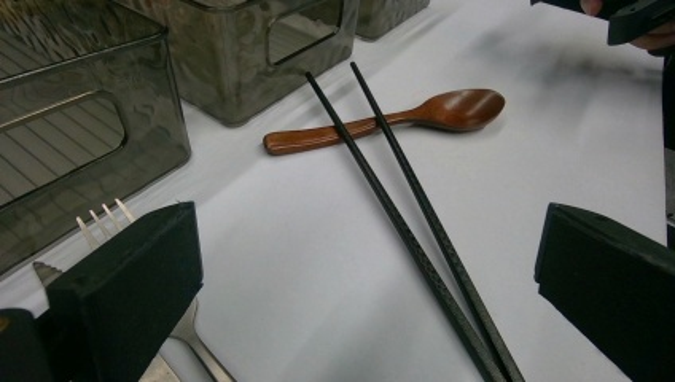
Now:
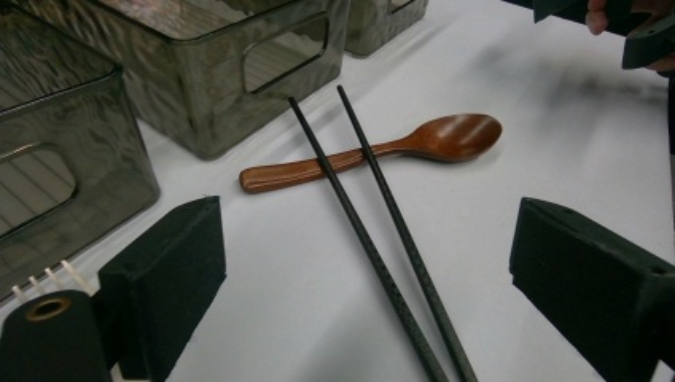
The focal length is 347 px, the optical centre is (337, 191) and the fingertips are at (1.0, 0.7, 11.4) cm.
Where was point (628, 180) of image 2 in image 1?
[621, 149]
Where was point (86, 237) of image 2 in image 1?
[127, 190]
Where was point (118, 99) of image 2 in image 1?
[162, 60]
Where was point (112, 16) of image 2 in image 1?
out of view
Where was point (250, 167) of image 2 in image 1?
[273, 132]
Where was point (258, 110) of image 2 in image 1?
[277, 84]
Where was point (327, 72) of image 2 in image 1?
[339, 52]
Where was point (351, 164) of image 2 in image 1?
[365, 131]
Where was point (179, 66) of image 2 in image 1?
[212, 34]
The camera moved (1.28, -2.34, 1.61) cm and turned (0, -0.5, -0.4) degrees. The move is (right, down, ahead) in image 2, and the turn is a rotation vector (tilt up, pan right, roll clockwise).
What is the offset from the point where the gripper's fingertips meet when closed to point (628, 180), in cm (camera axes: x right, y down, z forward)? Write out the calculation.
In image 1: (621, 149)
Lens distortion: small
Corrected for the turn = (621, 149) rotated by (0, 0.5, 0.4) degrees = (626, 151)
Shift in y = 151 - 180 = -29 px
Pixels from centre = 151 - 191 = -40 px
Depth = (focal length · move down - pixels from centre · move ahead) / shift = (347 · (-2.34) - (-40) · 1.61) / (-29) = (-811.98 - (-64.4)) / (-29) = -747.58 / (-29) = 25.8 cm
Right of the camera ≈ 21.9 cm
Down from the camera ≈ -0.8 cm
Offset = (right, down, depth) - fingertips = (21.9, -0.8, 25.8) - (1.0, 0.7, 11.4) = (20.9, -1.5, 14.4) cm
Between the fingers? no
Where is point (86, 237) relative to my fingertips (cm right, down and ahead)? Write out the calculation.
In image 1: (127, 190)
Lens distortion: small
Corrected for the turn = (127, 190) rotated by (0, 0.5, 0.4) degrees = (131, 189)
Shift in y = 189 - 237 = -48 px
Pixels from centre = 189 - 191 = -2 px
Depth = (focal length · move down - pixels from centre · move ahead) / shift = (347 · (-2.34) - (-2) · 1.61) / (-48) = (-811.98 - (-3.22)) / (-48) = -808.76 / (-48) = 16.8 cm
Right of the camera ≈ -12.3 cm
Down from the camera ≈ 2.3 cm
Offset = (right, down, depth) - fingertips = (-12.3, 2.3, 16.8) - (1.0, 0.7, 11.4) = (-13.3, 1.6, 5.4) cm
Between the fingers? no
